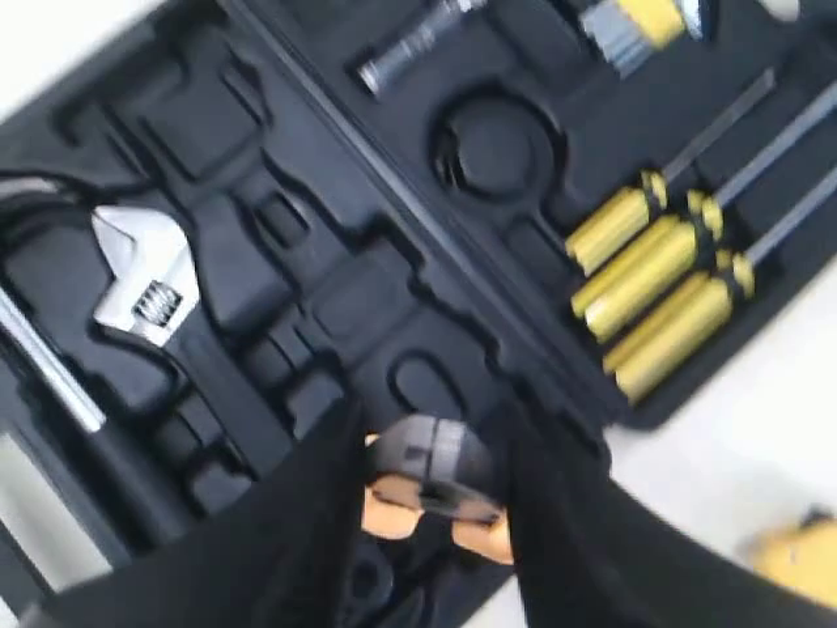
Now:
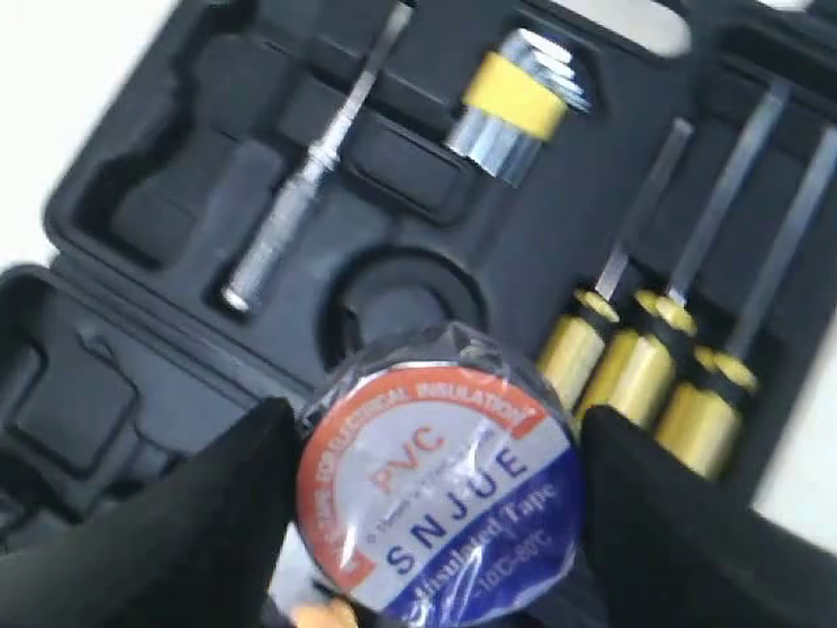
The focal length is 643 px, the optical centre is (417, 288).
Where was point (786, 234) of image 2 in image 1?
[817, 190]
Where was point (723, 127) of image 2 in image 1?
[798, 93]
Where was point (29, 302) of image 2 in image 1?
[187, 27]
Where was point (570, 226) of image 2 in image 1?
[655, 122]
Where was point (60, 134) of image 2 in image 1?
out of view
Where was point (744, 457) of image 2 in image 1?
[726, 341]
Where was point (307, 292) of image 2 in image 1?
[429, 96]
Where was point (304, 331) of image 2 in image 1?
[417, 124]
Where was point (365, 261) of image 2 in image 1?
[481, 91]
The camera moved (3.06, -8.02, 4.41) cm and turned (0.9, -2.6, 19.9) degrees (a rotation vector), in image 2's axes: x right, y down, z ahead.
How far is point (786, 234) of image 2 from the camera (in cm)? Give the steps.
Match in image 1: (817, 190)
Lens distortion: small
Without the rotation = (817, 190) rotated by (-0.9, 2.6, -19.9) degrees = (799, 59)
Disparity in y = 59 - 234 = -175 px
Pixels from centre = 59 - 288 = -229 px
Depth = (focal length * move down - pixels from centre * move ahead) / disparity = (643 * (-8.02) - (-229) * 4.41) / (-175) = (-5156.86 - (-1009.89)) / (-175) = -4146.97 / (-175) = 23.7 cm
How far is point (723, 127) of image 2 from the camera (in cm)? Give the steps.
Match in image 1: (798, 93)
Lens distortion: small
Without the rotation = (798, 93) rotated by (-0.9, 2.6, -19.9) degrees = (745, -26)
Disparity in y = -26 - 127 = -153 px
Pixels from centre = -26 - 288 = -314 px
Depth = (focal length * move down - pixels from centre * move ahead) / disparity = (643 * (-8.02) - (-314) * 4.41) / (-153) = (-5156.86 - (-1384.74)) / (-153) = -3772.12 / (-153) = 24.7 cm
